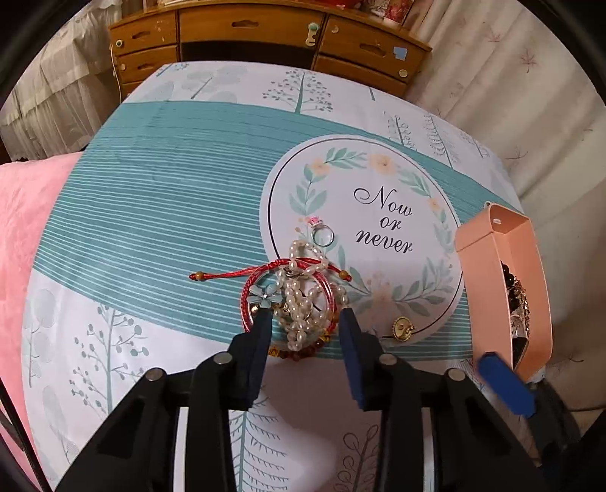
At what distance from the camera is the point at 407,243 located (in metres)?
0.183

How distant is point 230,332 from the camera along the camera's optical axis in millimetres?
135

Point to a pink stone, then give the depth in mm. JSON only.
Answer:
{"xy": [322, 233], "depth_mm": 170}

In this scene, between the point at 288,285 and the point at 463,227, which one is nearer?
the point at 288,285

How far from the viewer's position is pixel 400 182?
208 mm

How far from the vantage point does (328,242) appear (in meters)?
0.169

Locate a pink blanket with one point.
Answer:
(26,234)

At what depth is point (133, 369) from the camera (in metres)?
0.111

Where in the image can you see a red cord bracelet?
(228, 273)

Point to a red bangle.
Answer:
(244, 304)

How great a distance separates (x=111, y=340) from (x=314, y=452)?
0.158 meters

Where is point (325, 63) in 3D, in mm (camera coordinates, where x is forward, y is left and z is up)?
(568, -79, 634)

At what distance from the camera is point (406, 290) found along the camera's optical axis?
168 millimetres

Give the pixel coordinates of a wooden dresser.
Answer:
(264, 42)

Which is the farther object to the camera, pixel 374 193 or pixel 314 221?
pixel 374 193

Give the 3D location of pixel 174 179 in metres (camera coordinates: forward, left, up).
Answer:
(0.163, 0.104, 0.063)

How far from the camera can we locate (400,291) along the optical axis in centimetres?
16.7

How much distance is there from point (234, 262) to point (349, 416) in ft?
0.429

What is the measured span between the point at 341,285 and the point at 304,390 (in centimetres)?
7.5

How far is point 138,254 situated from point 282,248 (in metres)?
0.107

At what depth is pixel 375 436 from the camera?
124 mm

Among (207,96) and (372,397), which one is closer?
(372,397)

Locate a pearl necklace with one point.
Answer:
(299, 298)
